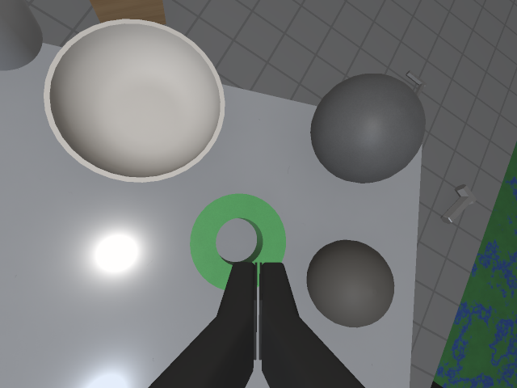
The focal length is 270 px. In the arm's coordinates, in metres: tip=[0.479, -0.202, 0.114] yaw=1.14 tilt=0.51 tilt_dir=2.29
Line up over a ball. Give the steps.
Ball: pixel (350, 283)
Spot straight below the gripper: (222, 249)
Offset right in the picture ≈ 0.071 m
Offset up in the picture ≈ -0.016 m
Picture right, in the arm's axes = (cos(yaw), sin(yaw)) = (cos(1.14), sin(1.14)) = (0.418, 0.909)
Picture up, in the arm's axes = (-sin(yaw), cos(yaw)) = (-0.909, 0.418)
Move = offset right × picture right + offset up × picture up = 0.071 × (0.418, 0.909) + (-0.016) × (-0.909, 0.418) = (0.044, 0.058) m
Target = tip + move = (0.479, -0.202) + (0.044, 0.058) = (0.523, -0.144) m
Length of the move = √(0.044² + 0.058²) = 0.073 m
Lined up before moving (within 0.02 m)? 0.073 ≥ 0.02, so no
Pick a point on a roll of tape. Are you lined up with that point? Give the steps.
Roll of tape: pixel (224, 212)
Spot straight below the gripper: (222, 249)
Offset right in the picture ≈ -0.001 m
Offset up in the picture ≈ 0.026 m
Picture right, in the arm's axes = (cos(yaw), sin(yaw)) = (cos(1.14), sin(1.14)) = (0.418, 0.909)
Picture up, in the arm's axes = (-sin(yaw), cos(yaw)) = (-0.909, 0.418)
Move = offset right × picture right + offset up × picture up = -0.001 × (0.418, 0.909) + 0.026 × (-0.909, 0.418) = (-0.024, 0.010) m
Target = tip + move = (0.479, -0.202) + (-0.024, 0.010) = (0.455, -0.192) m
Length of the move = √((-0.024)² + 0.010²) = 0.026 m
Lined up (within 0.02 m)? 0.026 ≥ 0.02, so no
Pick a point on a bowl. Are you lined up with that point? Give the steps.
Bowl: pixel (134, 100)
Spot straight below the gripper: (222, 249)
Offset right in the picture ≈ -0.063 m
Offset up in the picture ≈ 0.104 m
Picture right, in the arm's axes = (cos(yaw), sin(yaw)) = (cos(1.14), sin(1.14)) = (0.418, 0.909)
Picture up, in the arm's axes = (-sin(yaw), cos(yaw)) = (-0.909, 0.418)
Move = offset right × picture right + offset up × picture up = -0.063 × (0.418, 0.909) + 0.104 × (-0.909, 0.418) = (-0.121, -0.014) m
Target = tip + move = (0.479, -0.202) + (-0.121, -0.014) = (0.358, -0.216) m
Length of the move = √((-0.121)² + (-0.014)²) = 0.122 m
Lined up (within 0.02 m)? 0.122 ≥ 0.02, so no
